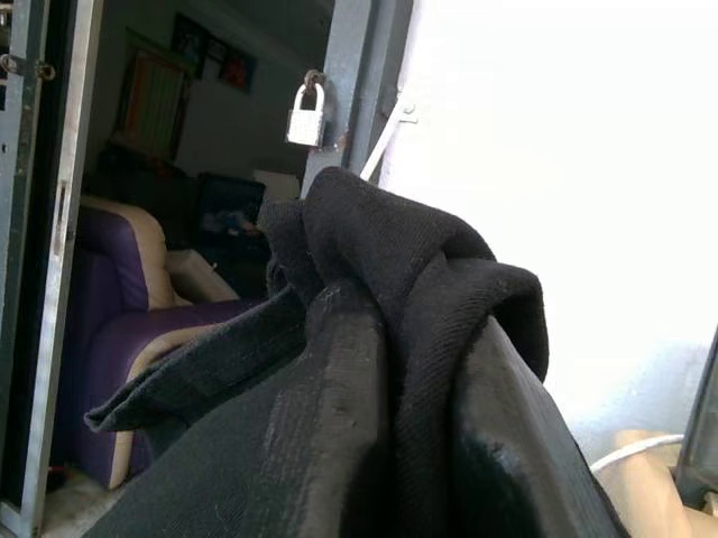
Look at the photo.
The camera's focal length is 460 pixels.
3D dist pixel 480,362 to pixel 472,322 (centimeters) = 0.6
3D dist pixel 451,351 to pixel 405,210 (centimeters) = 3.2
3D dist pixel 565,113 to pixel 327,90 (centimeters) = 32.4
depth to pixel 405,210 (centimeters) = 8.5
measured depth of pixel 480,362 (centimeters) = 6.1
